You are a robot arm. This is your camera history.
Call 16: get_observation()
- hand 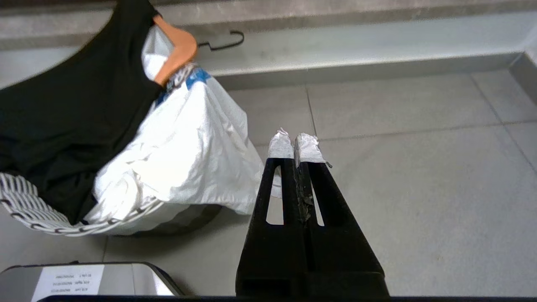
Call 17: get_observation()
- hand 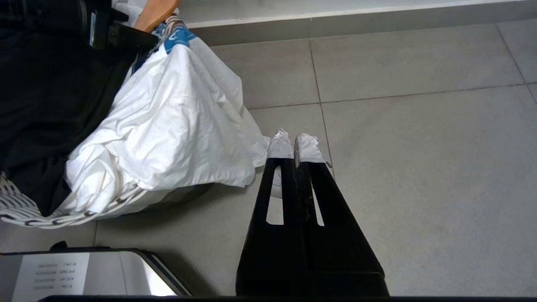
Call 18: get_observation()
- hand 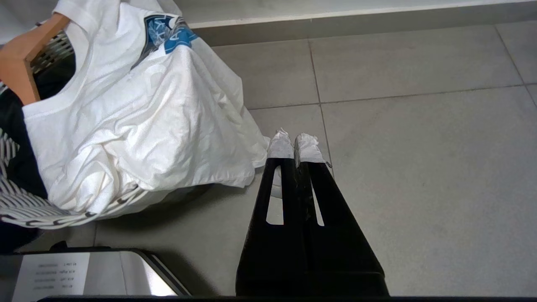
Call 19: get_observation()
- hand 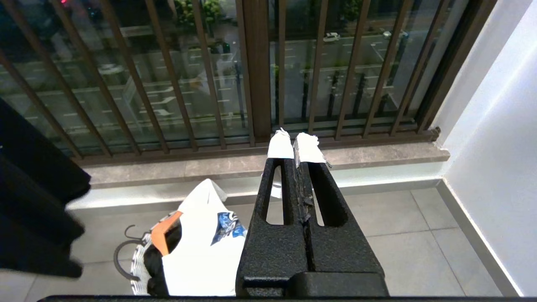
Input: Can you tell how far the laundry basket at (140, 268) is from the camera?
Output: 93.7 centimetres
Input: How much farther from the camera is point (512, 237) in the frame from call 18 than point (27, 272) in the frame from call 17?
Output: 25.6 centimetres
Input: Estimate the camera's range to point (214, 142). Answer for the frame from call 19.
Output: 126.6 centimetres
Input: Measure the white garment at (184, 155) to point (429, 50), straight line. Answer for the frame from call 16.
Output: 90.1 centimetres
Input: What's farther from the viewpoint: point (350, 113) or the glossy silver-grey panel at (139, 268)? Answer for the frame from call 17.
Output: point (350, 113)
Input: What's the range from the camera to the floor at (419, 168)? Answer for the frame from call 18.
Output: 71.9 centimetres
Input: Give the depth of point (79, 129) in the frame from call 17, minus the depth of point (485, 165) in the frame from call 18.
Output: -34.5 centimetres
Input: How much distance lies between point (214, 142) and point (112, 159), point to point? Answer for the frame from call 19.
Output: 47.2 centimetres
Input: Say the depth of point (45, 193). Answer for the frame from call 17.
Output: 35.2 centimetres
